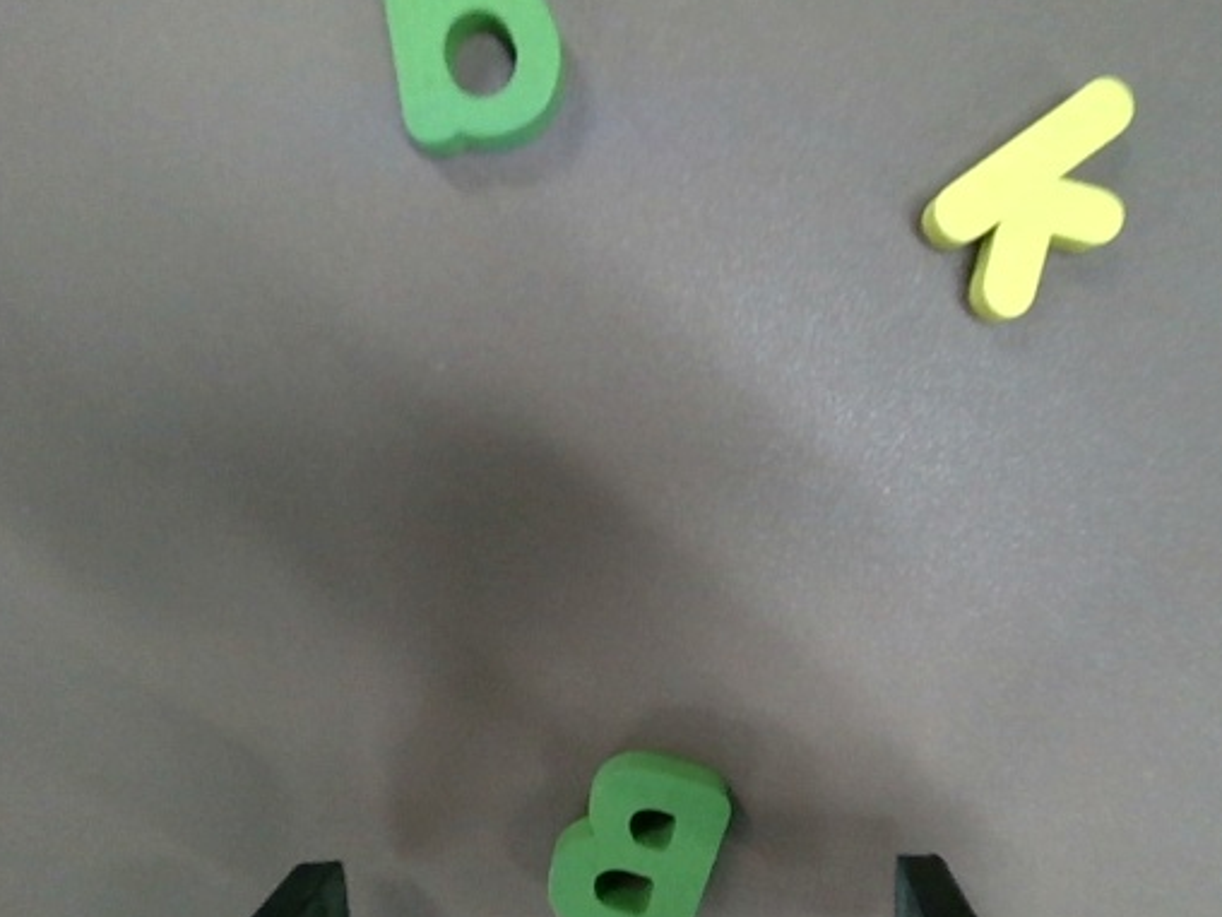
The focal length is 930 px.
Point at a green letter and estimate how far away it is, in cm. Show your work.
Location: (436, 8)
Endpoints: (396, 63), (558, 43)
Size in the image = sqrt((558 - 396)^2 + (63 - 43)^2) = 163 px
Real size ≈ 2.4 cm
Depth = focal length * real size / size in the image = 930 * 2.4 / 163 = 13.7 cm
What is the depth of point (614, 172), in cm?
14.2
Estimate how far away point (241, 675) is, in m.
0.15
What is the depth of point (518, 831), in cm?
15.4
